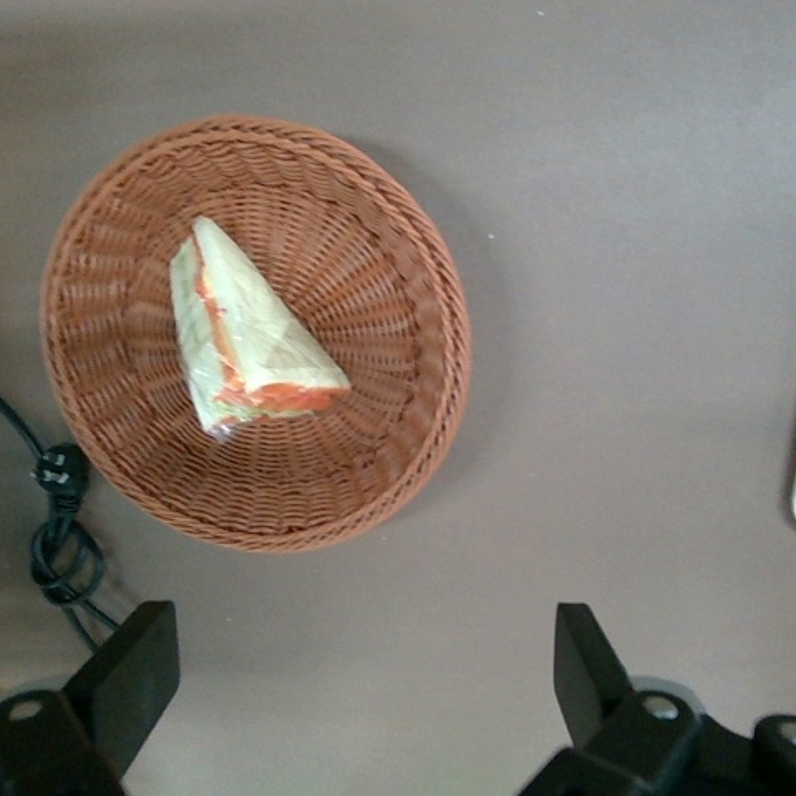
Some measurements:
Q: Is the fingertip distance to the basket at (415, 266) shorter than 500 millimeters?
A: Yes
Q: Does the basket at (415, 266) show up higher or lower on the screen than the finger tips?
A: Higher
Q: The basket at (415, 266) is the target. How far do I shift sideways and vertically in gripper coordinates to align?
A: 11 millimeters right, 100 millimeters up
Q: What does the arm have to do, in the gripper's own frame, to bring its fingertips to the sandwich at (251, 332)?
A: 87 millimeters left, 59 millimeters up, 235 millimeters forward
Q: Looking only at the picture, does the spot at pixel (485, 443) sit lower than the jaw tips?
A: No
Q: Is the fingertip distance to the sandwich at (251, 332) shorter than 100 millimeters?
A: No
